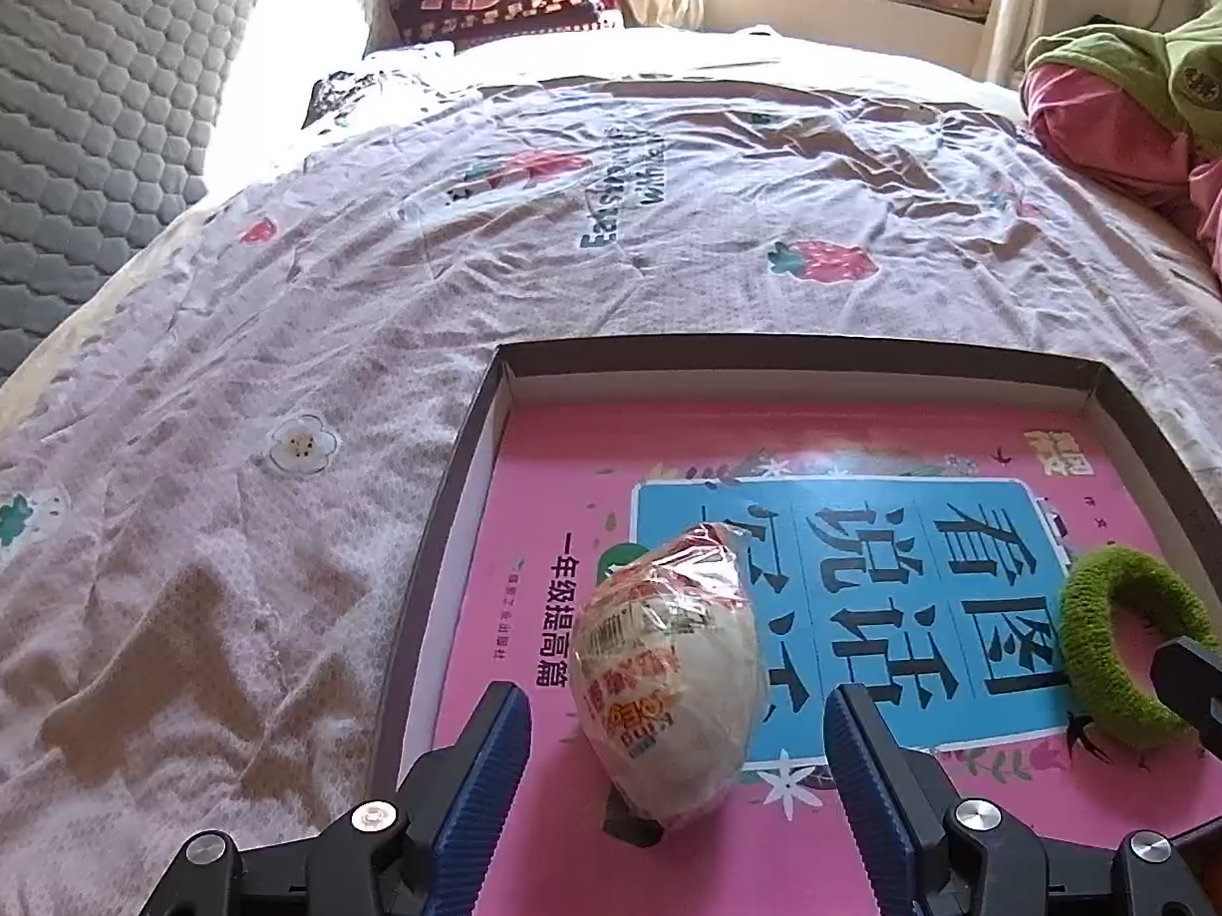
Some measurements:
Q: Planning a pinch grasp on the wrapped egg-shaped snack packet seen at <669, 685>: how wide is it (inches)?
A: 1.8 in
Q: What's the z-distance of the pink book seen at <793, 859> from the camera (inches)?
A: 5.8 in
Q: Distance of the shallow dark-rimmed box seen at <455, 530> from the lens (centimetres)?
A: 20.3 cm
